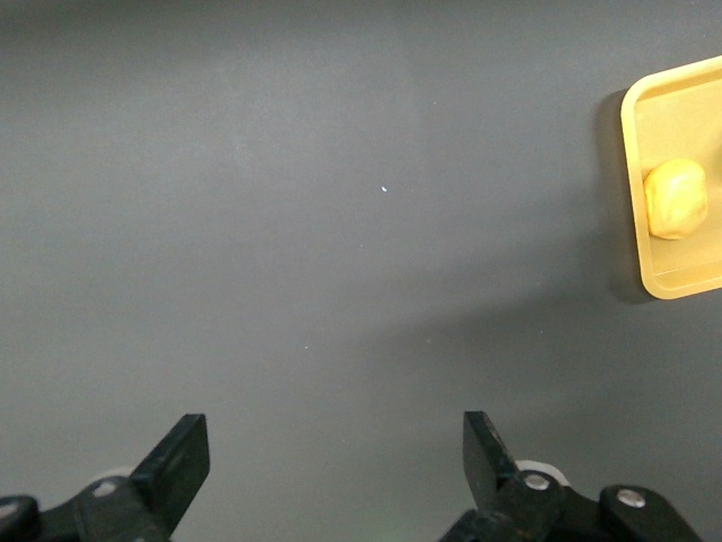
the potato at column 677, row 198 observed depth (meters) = 0.487
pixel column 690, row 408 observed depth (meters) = 0.591
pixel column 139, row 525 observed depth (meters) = 0.086
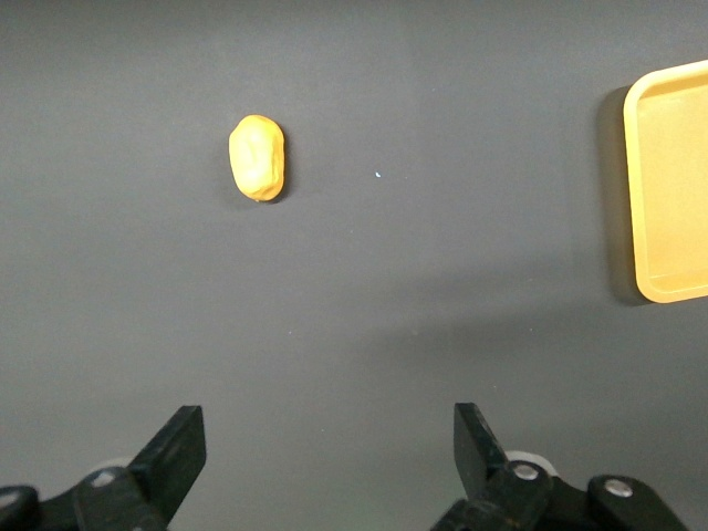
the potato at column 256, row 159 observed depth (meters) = 0.462
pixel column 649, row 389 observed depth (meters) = 0.558
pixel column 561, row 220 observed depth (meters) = 0.517
